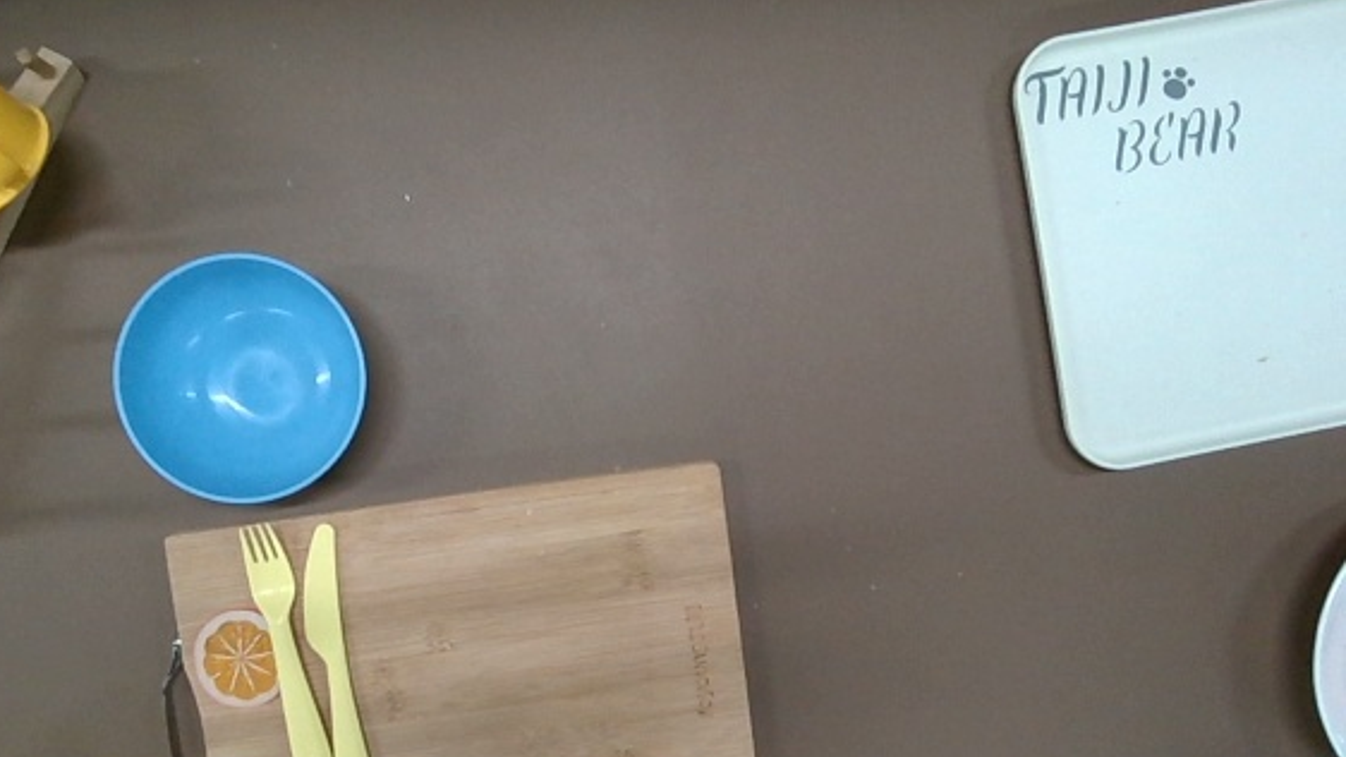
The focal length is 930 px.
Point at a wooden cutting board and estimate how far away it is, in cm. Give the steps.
Position in the image: (544, 631)
Edge pixels: (203, 728), (742, 653)
Apparent size = √((742 − 203)² + (728 − 653)²) = 544 px
True size ≈ 32.2 cm
Distance = focal length × true size ÷ apparent size = 930 × 32.2 ÷ 544 = 55.0 cm
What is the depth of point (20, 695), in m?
0.554
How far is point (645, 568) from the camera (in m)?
0.553
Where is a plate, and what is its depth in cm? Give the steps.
Position in the image: (240, 365)
Edge pixels: (113, 378), (365, 378)
Apparent size = 365 − 113 = 252 px
True size ≈ 13.2 cm
Distance = focal length × true size ÷ apparent size = 930 × 13.2 ÷ 252 = 48.7 cm
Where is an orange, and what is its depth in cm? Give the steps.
Position in the image: (235, 664)
Edge pixels: (234, 612), (234, 705)
Apparent size = 705 − 612 = 93 px
True size ≈ 5.5 cm
Distance = focal length × true size ÷ apparent size = 930 × 5.5 ÷ 93 = 55.0 cm
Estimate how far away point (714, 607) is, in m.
0.556
